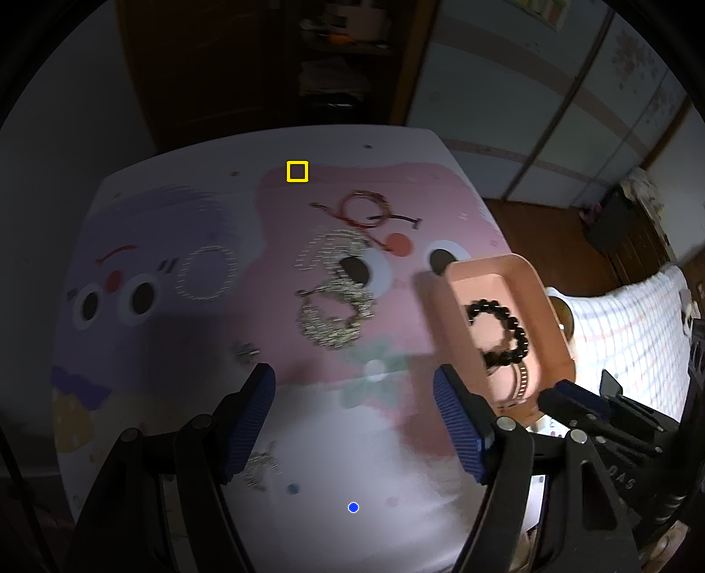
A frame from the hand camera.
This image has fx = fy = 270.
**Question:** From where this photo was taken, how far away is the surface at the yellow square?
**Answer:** It's roughly 34.9cm from the lens.

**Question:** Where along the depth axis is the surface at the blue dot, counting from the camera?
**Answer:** About 19.2cm.

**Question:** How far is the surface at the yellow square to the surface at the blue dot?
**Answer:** Somewhere around 40.7cm.

